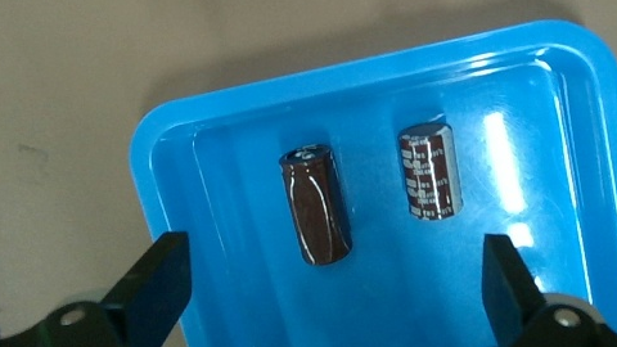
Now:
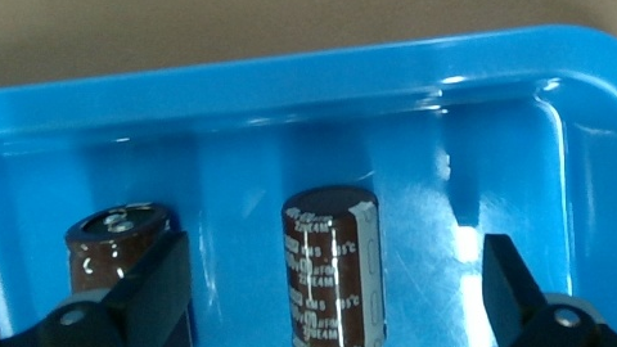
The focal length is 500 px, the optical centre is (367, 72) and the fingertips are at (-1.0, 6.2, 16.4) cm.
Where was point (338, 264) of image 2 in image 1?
[433, 162]
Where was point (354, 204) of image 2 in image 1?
[439, 129]
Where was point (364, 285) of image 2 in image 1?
[449, 173]
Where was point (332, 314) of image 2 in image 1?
[432, 189]
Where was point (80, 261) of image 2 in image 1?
[289, 174]
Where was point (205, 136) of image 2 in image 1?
[343, 102]
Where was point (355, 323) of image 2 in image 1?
[445, 193]
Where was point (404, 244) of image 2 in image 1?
[467, 154]
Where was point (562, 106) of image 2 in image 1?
[551, 62]
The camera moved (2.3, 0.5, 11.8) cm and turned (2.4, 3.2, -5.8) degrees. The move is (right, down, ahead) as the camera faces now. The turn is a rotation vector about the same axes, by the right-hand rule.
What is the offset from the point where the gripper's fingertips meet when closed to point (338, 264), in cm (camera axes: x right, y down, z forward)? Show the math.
In image 1: (433, 162)
Lens distortion: small
Without the rotation = (433, 162) rotated by (-2.4, -3.2, 5.8) degrees = (395, 188)
Parallax in y = 188 - 264 = -76 px
Pixels from centre = 188 - 72 = 116 px
Depth = (focal length * move down - pixels from centre * move ahead) / parallax = (500 * 0.5 - 116 * 11.8) / (-76) = (250 - 1368.8) / (-76) = -1118.8 / (-76) = 14.7 cm
Right of the camera = (x - centre x) * depth / focal length = (338 - 367) * 14.7 / 500 = -0.9 cm
Down from the camera = (y - centre y) * depth / focal length = (264 - 72) * 14.7 / 500 = 5.6 cm
From the fingertips = (right, down, depth) - fingertips = (-0.9, 5.6, 14.7) - (-1.0, 6.2, 16.4) = (0.1, -0.6, -1.7) cm
If I closed now, would that point be between the fingertips? yes
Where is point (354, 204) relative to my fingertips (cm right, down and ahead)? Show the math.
In image 1: (439, 129)
Lens distortion: small
Without the rotation = (439, 129) rotated by (-2.4, -3.2, 5.8) degrees = (404, 155)
Parallax in x = 404 - 354 = 50 px
Pixels from centre = 404 - 367 = 37 px
Depth = (focal length * move right - pixels from centre * move ahead) / parallax = (500 * 2.3 - 37 * 11.8) / 50 = (1150 - 436.6) / 50 = 713.4 / 50 = 14.3 cm
Right of the camera = (x - centre x) * depth / focal length = (354 - 367) * 14.3 / 500 = -0.4 cm
Down from the camera = (y - centre y) * depth / focal length = (204 - 72) * 14.3 / 500 = 3.8 cm
From the fingertips = (right, down, depth) - fingertips = (-0.4, 3.8, 14.3) - (-1.0, 6.2, 16.4) = (0.6, -2.4, -2.1) cm
If I closed now, would that point be between the fingertips? no
